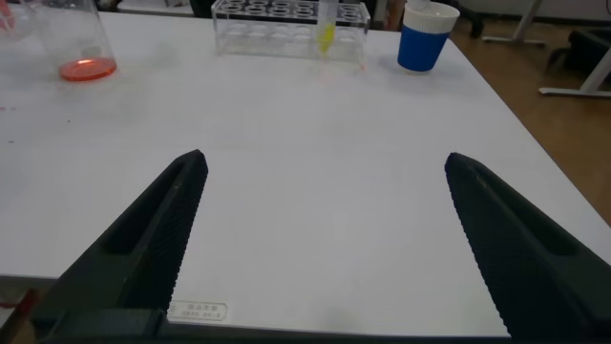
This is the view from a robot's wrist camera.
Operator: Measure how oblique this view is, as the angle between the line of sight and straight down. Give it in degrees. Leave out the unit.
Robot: 47
